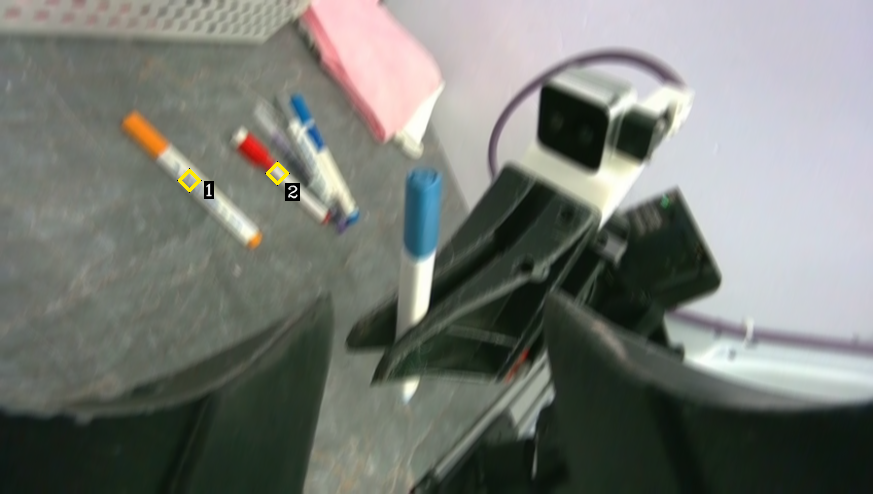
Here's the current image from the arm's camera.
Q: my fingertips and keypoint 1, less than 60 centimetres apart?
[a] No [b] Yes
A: [b] Yes
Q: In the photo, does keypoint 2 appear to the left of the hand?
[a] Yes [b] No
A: [a] Yes
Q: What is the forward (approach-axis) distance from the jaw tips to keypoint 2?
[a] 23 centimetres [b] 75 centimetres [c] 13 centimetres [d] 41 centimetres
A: [a] 23 centimetres
